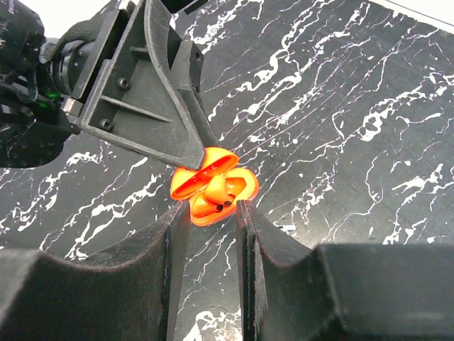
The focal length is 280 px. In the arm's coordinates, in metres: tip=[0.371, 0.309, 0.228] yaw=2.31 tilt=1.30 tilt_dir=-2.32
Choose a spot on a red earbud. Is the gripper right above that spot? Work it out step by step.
Red earbud: pixel (213, 193)
Going straight down, the gripper lands at: (222, 215)
Error right in the image ≈ -0.002 m
Error up in the image ≈ 0.010 m
Image right, in the arm's axes = (cos(yaw), sin(yaw)) = (cos(2.31), sin(2.31)) = (-0.674, 0.739)
Image up, in the arm's axes = (-sin(yaw), cos(yaw)) = (-0.739, -0.674)
Move = error right × image right + error up × image up = -0.002 × (-0.674, 0.739) + 0.010 × (-0.739, -0.674) = (-0.006, -0.008) m
New position = tip + move = (0.371, 0.309) + (-0.006, -0.008) = (0.365, 0.301) m
Distance to move = √((-0.006)² + (-0.008)²) = 0.010 m
Lined up (within 0.02 m)? 0.010 < 0.02, so yes
